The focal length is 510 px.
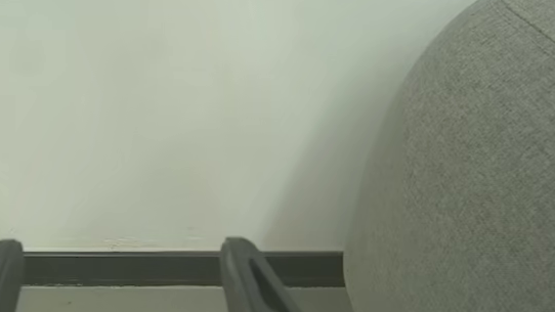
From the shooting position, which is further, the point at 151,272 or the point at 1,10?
the point at 151,272

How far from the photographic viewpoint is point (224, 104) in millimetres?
429

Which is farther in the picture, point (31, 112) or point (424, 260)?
point (31, 112)

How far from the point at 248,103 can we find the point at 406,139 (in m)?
0.145

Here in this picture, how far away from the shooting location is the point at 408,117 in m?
0.333

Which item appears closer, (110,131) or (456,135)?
(456,135)

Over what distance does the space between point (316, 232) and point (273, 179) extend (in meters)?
0.075

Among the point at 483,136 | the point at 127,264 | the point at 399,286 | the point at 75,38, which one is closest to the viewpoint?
the point at 483,136

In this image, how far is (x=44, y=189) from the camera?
456 millimetres

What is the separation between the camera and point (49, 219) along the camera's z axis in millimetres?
474

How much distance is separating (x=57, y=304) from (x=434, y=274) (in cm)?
38.8

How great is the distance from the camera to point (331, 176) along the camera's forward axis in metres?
0.474

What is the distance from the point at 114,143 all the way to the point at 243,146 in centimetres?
11.2

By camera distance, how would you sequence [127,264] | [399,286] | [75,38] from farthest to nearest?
[127,264] > [75,38] > [399,286]

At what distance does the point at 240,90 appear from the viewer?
16.71 inches

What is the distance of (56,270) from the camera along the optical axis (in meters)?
0.503

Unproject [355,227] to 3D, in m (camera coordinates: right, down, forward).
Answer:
(0.058, 0.055, 0.409)

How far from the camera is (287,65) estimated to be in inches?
16.42

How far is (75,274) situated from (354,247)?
0.294 m

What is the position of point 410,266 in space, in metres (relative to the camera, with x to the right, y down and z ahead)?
(0.072, 0.061, 0.301)

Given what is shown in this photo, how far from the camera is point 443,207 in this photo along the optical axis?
272mm

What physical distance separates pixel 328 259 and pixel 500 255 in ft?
1.010

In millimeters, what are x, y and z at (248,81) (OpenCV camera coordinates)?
(-24, -58, 420)
